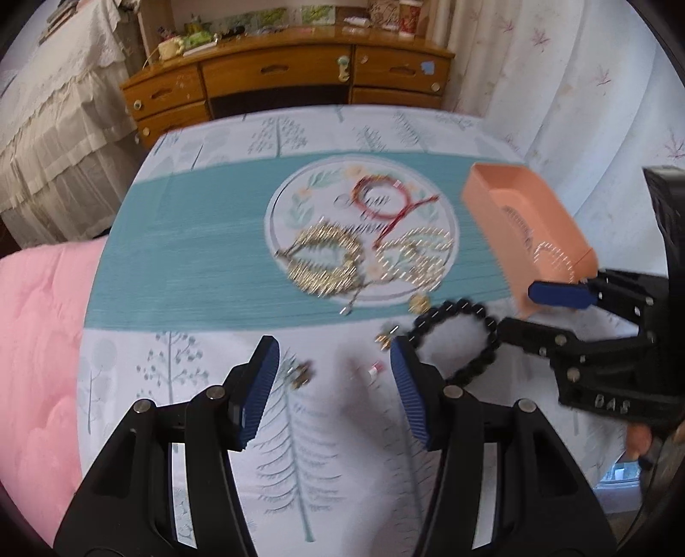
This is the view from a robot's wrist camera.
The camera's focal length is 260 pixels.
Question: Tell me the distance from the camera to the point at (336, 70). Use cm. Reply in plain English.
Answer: 67.4 cm from the camera.

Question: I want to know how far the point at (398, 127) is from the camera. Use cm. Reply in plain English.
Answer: It's about 37.5 cm away.

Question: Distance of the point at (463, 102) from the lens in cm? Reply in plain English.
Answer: About 65.6 cm.

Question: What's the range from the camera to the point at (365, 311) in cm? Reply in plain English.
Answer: It's about 21.7 cm away.

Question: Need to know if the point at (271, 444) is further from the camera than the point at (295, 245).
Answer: nope

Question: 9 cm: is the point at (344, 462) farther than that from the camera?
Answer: yep

